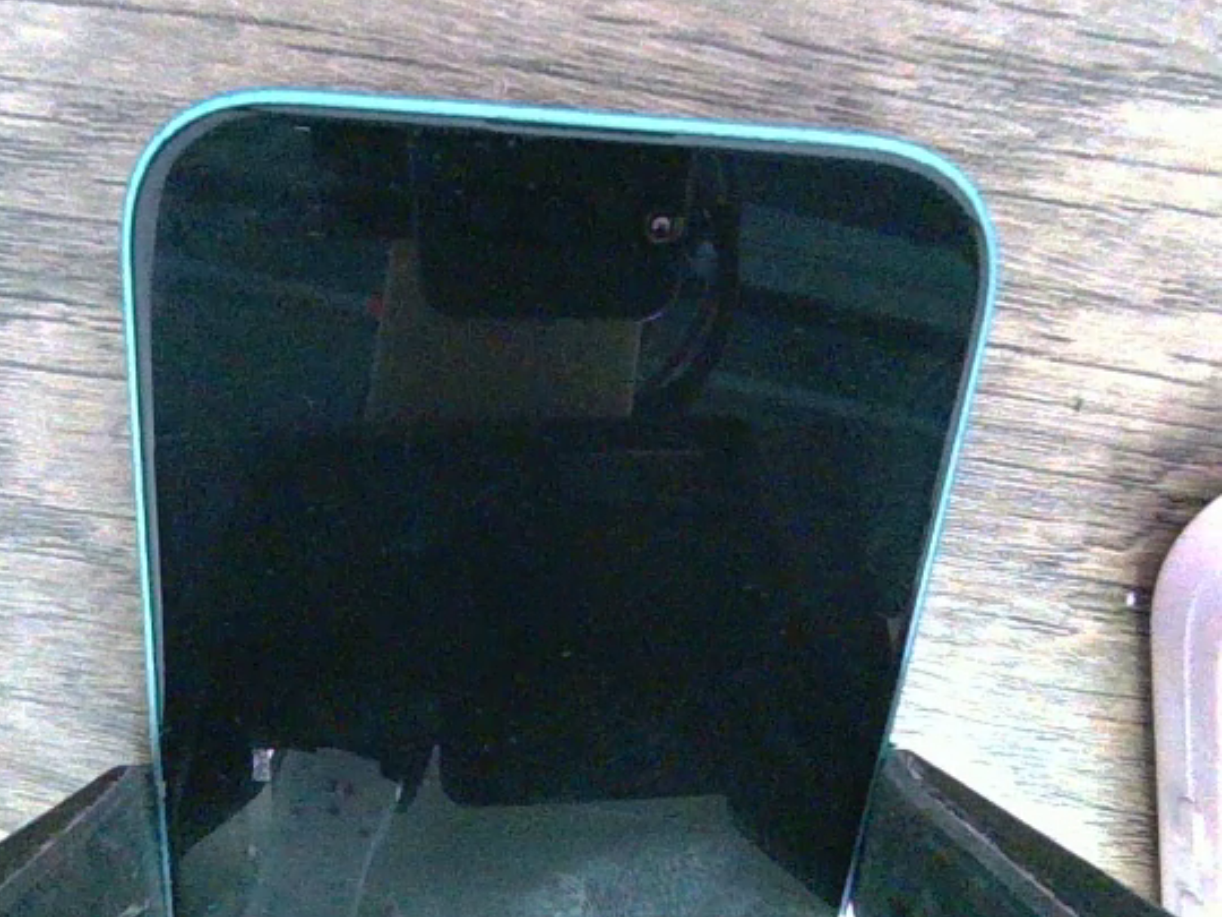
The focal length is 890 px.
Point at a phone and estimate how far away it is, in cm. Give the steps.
Position in the image: (551, 422)
Opposite edges: (143, 556), (931, 556)
Size in the image = 931 - 143 = 788 px
Actual size ~ 7.7 cm
Depth = focal length * actual size / size in the image = 890 * 7.7 / 788 = 8.7 cm
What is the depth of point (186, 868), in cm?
9.6
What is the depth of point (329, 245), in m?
0.08
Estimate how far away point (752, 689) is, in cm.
8.9
